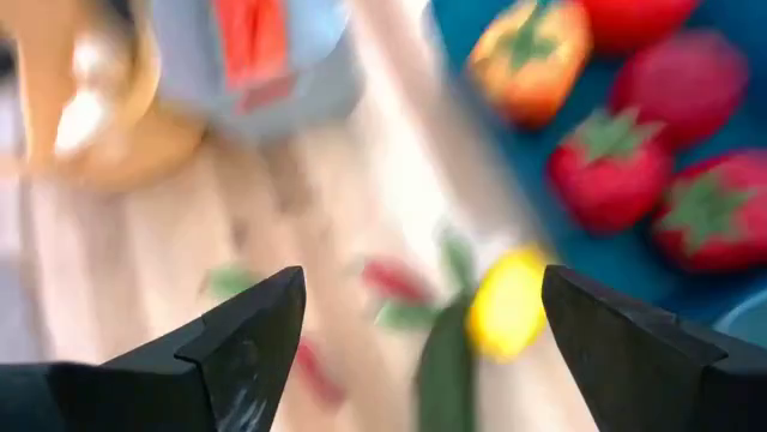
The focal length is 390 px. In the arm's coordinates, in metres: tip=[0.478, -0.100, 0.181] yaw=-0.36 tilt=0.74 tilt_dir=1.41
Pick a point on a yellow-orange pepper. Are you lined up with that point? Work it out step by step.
Yellow-orange pepper: at (531, 52)
Where the gripper would land if it went straight down: (448, 333)
Error right in the picture ≈ 0.062 m
Error up in the picture ≈ 0.167 m
Picture right, in the arm's axes = (cos(yaw), sin(yaw)) = (cos(-0.36), sin(-0.36)) = (0.936, -0.352)
Picture up, in the arm's axes = (-sin(yaw), cos(yaw)) = (0.352, 0.936)
Move = error right × picture right + error up × picture up = 0.062 × (0.936, -0.352) + 0.167 × (0.352, 0.936) = (0.117, 0.134) m
New position = tip + move = (0.478, -0.100) + (0.117, 0.134) = (0.595, 0.034) m
Distance to move = √(0.117² + 0.134²) = 0.178 m
Lined up (within 0.02 m)? 0.178 ≥ 0.02, so no
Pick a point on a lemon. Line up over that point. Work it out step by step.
Lemon: at (507, 313)
Where the gripper would land if it went straight down: (448, 333)
Error right in the picture ≈ 0.036 m
Error up in the picture ≈ 0.009 m
Picture right, in the arm's axes = (cos(yaw), sin(yaw)) = (cos(-0.36), sin(-0.36)) = (0.936, -0.352)
Picture up, in the arm's axes = (-sin(yaw), cos(yaw)) = (0.352, 0.936)
Move = error right × picture right + error up × picture up = 0.036 × (0.936, -0.352) + 0.009 × (0.352, 0.936) = (0.037, -0.004) m
New position = tip + move = (0.478, -0.100) + (0.037, -0.004) = (0.515, -0.104) m
Distance to move = √(0.037² + (-0.004)²) = 0.037 m
Lined up already (within 0.02 m)? 0.037 ≥ 0.02, so no
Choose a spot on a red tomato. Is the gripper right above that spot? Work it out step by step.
Red tomato: at (683, 79)
Where the gripper would land if it went straight down: (448, 333)
Error right in the picture ≈ 0.146 m
Error up in the picture ≈ 0.137 m
Picture right, in the arm's axes = (cos(yaw), sin(yaw)) = (cos(-0.36), sin(-0.36)) = (0.936, -0.352)
Picture up, in the arm's axes = (-sin(yaw), cos(yaw)) = (0.352, 0.936)
Move = error right × picture right + error up × picture up = 0.146 × (0.936, -0.352) + 0.137 × (0.352, 0.936) = (0.185, 0.077) m
New position = tip + move = (0.478, -0.100) + (0.185, 0.077) = (0.663, -0.023) m
Distance to move = √(0.185² + 0.077²) = 0.200 m
Lined up (within 0.02 m)? 0.200 ≥ 0.02, so no
